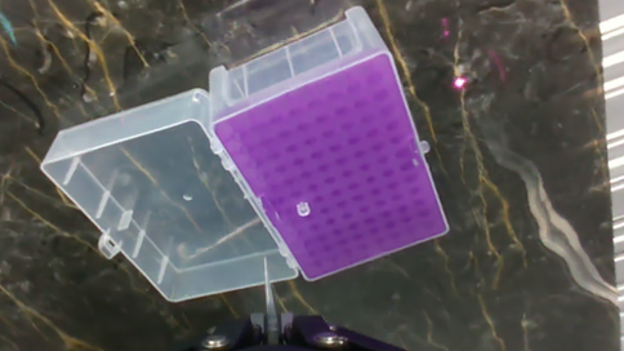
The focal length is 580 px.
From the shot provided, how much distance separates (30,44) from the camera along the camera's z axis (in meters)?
0.255

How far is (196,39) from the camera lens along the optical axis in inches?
10.49

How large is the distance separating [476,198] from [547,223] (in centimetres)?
6.2

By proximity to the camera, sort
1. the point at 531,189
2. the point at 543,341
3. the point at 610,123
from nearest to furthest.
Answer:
the point at 610,123 → the point at 531,189 → the point at 543,341

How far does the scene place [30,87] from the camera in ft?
0.879

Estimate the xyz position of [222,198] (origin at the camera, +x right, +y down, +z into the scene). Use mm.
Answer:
(-51, 13, 332)

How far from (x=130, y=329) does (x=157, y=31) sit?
9.04 inches

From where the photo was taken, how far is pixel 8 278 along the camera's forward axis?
0.349m

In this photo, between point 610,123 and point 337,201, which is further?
point 610,123

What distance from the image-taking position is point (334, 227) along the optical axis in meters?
0.299

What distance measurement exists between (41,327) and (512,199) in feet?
1.044

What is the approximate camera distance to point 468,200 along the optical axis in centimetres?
36.9

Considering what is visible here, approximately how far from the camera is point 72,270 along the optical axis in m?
0.354

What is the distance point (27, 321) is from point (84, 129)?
174 millimetres

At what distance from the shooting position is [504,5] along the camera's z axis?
0.927 feet

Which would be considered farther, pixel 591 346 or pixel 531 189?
pixel 591 346

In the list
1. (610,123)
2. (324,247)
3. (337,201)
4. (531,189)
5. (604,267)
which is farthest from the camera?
(604,267)

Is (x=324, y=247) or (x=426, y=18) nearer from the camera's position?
(x=426, y=18)

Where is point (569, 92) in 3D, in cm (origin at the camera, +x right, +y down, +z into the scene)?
(13.9, -4.5, 32.4)

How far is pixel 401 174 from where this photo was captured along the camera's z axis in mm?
281

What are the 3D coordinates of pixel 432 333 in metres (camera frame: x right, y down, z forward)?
(0.094, 0.124, 0.465)

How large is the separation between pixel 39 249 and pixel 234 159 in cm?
15.7

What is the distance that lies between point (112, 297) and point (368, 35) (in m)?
0.243
